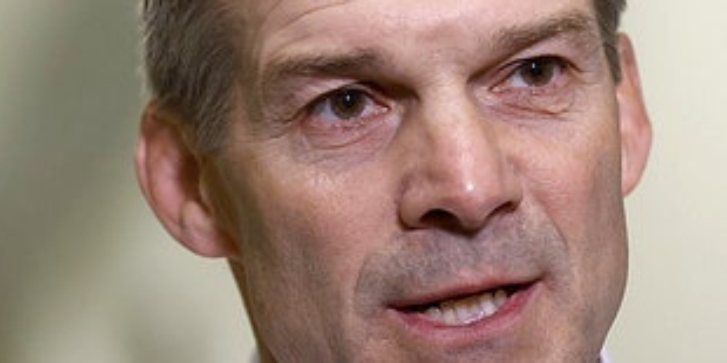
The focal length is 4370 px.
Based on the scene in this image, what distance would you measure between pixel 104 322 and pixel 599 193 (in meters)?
2.75

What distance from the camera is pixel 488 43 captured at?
11.4 ft

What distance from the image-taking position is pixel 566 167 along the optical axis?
138 inches

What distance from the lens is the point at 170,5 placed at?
384 cm

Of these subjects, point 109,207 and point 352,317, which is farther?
point 109,207

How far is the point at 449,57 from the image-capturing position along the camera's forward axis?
3.45m

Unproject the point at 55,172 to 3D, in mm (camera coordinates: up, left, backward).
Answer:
(13, 440, -6234)

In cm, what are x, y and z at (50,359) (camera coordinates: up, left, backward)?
(-25, 45, -623)

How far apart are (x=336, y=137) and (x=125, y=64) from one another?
2.72 m

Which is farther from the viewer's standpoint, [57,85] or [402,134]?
[57,85]

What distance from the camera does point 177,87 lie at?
12.7ft

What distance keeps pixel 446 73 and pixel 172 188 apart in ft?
2.04

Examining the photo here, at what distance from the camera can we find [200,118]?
381 centimetres

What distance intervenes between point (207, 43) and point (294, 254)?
0.28 m

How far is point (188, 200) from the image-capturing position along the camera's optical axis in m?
3.96

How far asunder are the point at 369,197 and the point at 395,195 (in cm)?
3

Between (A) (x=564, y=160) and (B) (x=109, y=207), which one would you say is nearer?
(A) (x=564, y=160)

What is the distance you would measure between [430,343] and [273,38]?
321 mm

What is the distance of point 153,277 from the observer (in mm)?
6223

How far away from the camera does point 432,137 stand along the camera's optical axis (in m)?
3.41

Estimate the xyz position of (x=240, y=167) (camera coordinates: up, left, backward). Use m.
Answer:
(0.01, 0.10, -3.69)
